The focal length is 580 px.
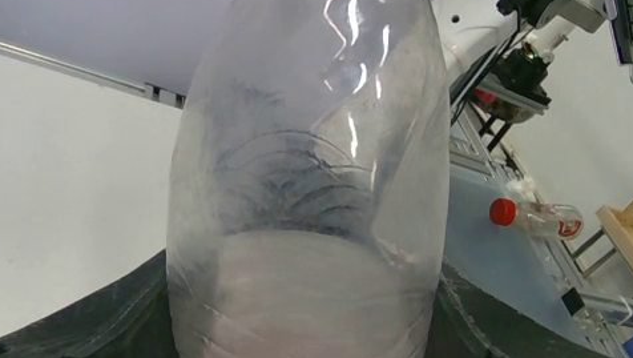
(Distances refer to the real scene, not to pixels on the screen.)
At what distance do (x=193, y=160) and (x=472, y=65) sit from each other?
43.2cm

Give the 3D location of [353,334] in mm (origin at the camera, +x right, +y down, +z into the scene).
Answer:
(6, 26, 96)

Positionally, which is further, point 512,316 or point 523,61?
point 523,61

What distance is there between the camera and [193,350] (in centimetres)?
10.4

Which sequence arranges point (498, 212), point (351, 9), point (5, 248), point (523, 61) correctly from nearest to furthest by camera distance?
point (351, 9), point (5, 248), point (498, 212), point (523, 61)

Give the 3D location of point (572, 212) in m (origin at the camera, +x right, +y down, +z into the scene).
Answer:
(0.410, 0.053, 0.912)

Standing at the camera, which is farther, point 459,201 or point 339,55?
point 459,201

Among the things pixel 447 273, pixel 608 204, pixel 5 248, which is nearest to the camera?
pixel 447 273

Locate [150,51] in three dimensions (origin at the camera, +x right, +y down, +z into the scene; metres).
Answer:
(-0.208, -0.161, 0.727)

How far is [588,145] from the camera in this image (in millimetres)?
2566

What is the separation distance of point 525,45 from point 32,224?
129.1cm

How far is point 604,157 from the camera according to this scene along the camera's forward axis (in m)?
2.501

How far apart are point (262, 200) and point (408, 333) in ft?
0.117

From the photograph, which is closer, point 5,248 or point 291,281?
point 291,281

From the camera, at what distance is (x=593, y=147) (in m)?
2.543

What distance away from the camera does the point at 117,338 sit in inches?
3.23

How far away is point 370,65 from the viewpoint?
0.288 ft

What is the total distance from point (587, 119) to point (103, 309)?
2814 millimetres

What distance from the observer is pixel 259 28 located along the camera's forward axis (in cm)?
8.9

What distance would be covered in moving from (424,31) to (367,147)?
22mm

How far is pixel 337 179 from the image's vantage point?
0.292 feet

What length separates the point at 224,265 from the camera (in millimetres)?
95

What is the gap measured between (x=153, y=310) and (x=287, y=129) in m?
0.039
